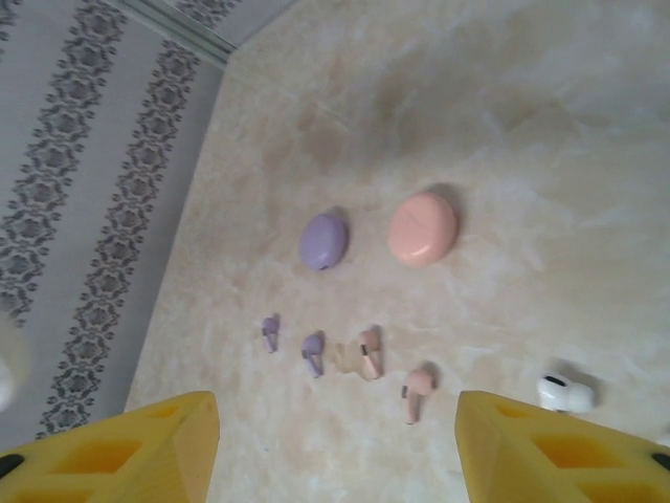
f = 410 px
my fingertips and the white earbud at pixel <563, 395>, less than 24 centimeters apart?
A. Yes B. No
A.
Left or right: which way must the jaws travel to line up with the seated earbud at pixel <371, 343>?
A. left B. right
B.
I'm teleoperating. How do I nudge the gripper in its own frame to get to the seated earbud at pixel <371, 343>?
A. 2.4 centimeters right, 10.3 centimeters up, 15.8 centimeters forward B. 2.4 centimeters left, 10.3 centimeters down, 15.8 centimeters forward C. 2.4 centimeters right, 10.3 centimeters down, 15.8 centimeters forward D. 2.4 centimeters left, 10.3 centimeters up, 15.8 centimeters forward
C.
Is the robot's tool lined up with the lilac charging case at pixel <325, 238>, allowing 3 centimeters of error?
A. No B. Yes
A.
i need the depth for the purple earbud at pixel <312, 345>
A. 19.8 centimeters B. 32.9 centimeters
B.
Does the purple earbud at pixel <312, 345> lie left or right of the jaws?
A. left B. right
A.
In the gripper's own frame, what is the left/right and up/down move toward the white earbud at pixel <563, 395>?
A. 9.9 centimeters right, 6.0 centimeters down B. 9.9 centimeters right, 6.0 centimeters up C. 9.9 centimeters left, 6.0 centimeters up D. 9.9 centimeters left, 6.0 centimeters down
A.
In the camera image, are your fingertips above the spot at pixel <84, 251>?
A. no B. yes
A.
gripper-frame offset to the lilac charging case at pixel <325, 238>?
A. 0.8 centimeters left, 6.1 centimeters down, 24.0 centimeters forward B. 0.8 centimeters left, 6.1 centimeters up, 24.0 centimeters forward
A.
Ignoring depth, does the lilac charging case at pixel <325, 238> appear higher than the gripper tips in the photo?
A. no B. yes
B.
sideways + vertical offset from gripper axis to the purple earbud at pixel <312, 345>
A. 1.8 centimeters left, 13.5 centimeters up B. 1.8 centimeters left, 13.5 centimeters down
B.
